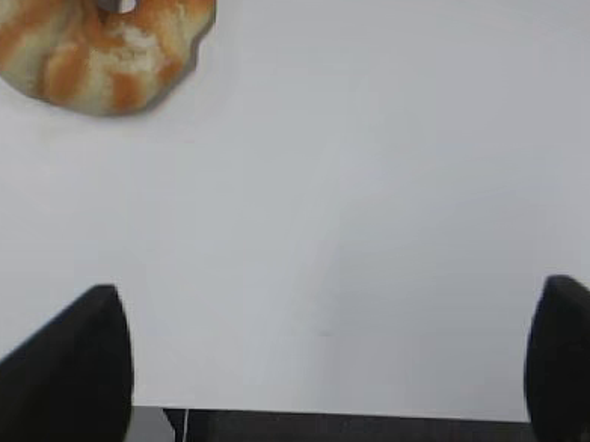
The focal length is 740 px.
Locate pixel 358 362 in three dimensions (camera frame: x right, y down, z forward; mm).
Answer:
(30, 67, 353)

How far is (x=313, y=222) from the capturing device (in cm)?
34.6

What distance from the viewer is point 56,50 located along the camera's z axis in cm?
29.7

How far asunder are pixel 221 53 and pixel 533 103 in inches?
5.84

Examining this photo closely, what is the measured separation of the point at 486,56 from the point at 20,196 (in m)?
0.222

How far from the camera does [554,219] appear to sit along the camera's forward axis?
350mm

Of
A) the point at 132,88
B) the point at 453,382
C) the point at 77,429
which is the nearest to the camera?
the point at 77,429

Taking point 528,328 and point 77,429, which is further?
point 528,328

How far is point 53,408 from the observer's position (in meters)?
0.093

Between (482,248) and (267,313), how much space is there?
4.18 inches

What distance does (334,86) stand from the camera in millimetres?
340

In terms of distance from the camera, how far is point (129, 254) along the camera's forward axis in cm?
34.4

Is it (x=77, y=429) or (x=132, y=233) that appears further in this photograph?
(x=132, y=233)

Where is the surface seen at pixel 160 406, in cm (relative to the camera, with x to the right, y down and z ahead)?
(-6.2, 8.6, 35.3)

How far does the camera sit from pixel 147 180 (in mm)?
341

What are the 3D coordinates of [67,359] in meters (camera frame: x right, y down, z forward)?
(-0.029, 0.017, 0.097)

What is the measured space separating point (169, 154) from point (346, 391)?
138 millimetres

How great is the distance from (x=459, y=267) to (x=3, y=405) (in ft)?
0.939

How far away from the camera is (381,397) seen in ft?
1.164

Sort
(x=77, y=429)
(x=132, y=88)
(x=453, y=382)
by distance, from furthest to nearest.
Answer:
1. (x=453, y=382)
2. (x=132, y=88)
3. (x=77, y=429)

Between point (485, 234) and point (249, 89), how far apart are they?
0.428 ft

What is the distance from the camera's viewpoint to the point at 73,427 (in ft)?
0.326

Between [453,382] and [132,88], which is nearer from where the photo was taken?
[132,88]
